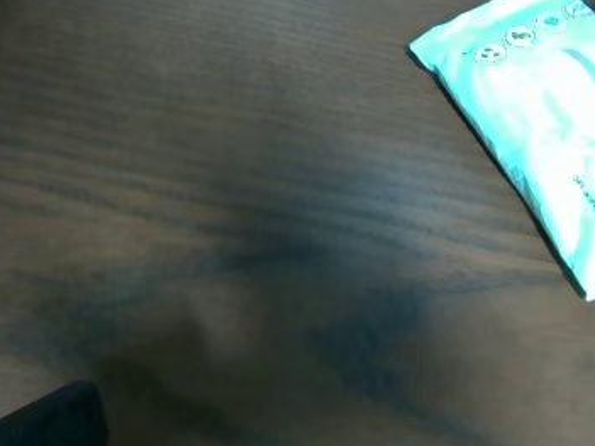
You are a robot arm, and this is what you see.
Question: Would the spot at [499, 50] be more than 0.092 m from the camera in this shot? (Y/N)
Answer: Y

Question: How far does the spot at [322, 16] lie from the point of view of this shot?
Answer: 0.243 m

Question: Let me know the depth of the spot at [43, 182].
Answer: 0.200 m

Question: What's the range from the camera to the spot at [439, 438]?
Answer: 0.180 m

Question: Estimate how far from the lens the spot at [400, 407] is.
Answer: 0.183 m

